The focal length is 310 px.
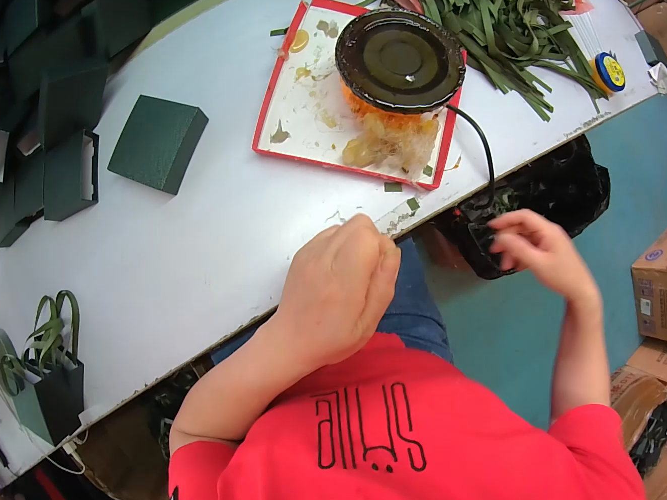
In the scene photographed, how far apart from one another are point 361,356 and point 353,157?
0.218 m

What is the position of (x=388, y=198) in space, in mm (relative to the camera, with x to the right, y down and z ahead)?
(56, -53, 312)

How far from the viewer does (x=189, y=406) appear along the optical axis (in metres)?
0.269

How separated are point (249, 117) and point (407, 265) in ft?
1.047

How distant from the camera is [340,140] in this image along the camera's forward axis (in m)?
0.306

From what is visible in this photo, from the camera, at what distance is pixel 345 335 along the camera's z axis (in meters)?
0.193

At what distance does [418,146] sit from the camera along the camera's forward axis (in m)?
0.266

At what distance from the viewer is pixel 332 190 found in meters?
0.313

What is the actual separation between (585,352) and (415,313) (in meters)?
0.254

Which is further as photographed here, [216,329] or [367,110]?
[216,329]

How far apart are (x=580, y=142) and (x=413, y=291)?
27.19 inches

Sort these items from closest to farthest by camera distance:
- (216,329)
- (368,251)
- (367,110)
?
(368,251) < (367,110) < (216,329)

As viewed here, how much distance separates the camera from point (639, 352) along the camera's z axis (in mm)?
984

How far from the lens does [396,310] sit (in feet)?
1.440

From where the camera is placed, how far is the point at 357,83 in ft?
0.756

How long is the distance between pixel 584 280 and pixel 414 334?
9.81 inches

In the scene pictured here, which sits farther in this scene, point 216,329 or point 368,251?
point 216,329

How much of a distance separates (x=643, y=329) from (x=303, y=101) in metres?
1.957

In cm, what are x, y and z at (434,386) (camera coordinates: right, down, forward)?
(8.6, 12.0, 24.2)

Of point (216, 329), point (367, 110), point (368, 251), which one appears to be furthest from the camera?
point (216, 329)

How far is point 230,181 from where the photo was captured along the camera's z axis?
1.011ft

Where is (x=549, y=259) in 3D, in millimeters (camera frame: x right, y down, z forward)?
(234, 8, 278)
